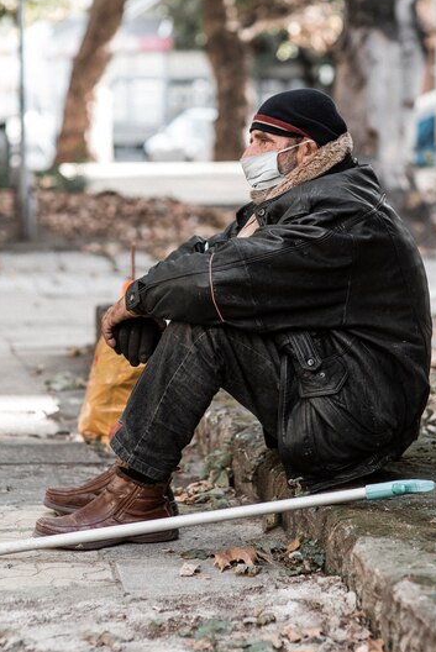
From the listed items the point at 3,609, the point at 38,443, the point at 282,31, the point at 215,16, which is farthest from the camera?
the point at 282,31

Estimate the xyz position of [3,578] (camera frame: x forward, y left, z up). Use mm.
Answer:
(7096, 583, -686)

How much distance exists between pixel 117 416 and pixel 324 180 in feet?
10.1

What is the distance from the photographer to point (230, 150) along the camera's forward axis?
171 feet

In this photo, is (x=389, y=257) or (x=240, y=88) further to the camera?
(x=240, y=88)

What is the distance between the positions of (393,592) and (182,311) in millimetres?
1555

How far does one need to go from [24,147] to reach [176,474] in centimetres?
1452

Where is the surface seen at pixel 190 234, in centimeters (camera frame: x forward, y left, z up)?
(2592, 27, 91)

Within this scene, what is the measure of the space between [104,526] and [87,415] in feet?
9.34

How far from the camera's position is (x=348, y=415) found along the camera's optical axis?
7.20 m

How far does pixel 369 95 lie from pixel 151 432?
17.9m

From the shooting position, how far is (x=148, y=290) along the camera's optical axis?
739 cm

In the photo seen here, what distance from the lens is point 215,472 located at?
371 inches

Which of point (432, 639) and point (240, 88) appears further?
point (240, 88)

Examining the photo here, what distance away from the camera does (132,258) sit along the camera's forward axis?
31.6ft

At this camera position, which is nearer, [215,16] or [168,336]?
[168,336]

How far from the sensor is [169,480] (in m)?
7.83

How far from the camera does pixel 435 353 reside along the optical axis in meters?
13.4

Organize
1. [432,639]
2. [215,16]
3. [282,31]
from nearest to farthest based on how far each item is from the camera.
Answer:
[432,639] < [215,16] < [282,31]

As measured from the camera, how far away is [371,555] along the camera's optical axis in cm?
639

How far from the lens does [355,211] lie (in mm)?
7269

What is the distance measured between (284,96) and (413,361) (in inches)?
37.1

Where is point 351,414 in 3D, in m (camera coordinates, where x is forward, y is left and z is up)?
(7.21, -0.37, -0.24)
